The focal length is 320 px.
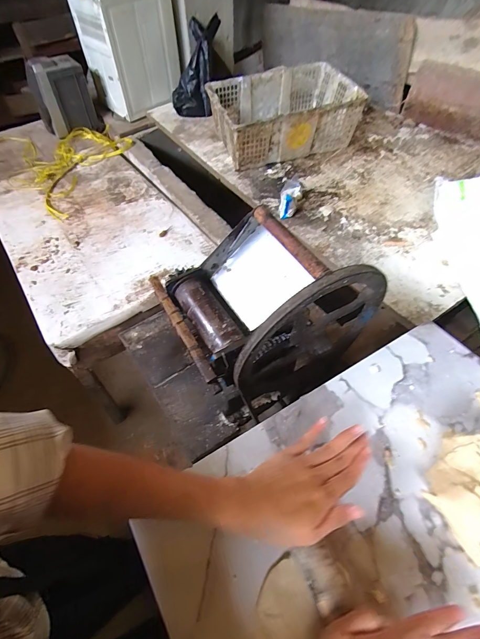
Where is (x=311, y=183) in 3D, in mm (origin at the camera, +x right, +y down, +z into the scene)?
(228, -449, 1095)

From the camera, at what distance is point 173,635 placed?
0.304 m

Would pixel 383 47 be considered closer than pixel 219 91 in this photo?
No

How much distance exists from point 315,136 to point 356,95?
174 mm

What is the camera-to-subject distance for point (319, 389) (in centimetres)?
45.4

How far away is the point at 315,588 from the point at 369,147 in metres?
1.322

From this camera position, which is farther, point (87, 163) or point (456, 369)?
point (87, 163)

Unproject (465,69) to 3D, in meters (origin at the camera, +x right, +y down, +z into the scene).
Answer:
(0.740, -0.831, 1.154)

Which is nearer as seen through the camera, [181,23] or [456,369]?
[456,369]

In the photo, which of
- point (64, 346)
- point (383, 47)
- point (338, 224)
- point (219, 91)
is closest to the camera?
point (64, 346)

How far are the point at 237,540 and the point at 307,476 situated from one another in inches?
4.14

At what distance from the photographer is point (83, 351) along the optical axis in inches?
33.33

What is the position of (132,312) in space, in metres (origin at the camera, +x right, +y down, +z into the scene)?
(-0.295, -0.019, 0.856)

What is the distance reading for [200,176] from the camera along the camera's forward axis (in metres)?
1.584

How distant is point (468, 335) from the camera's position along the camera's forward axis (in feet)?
3.008

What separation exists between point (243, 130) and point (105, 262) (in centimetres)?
59.6

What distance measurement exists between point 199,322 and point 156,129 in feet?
4.091

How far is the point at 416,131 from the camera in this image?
1.275m

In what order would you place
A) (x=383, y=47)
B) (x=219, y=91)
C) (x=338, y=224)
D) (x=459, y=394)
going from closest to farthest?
1. (x=459, y=394)
2. (x=338, y=224)
3. (x=219, y=91)
4. (x=383, y=47)

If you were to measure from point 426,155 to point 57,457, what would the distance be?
139.1 centimetres

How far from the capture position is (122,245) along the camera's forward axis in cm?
98.4

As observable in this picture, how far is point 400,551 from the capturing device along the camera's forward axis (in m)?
0.347

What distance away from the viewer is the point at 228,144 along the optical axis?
1.166 m
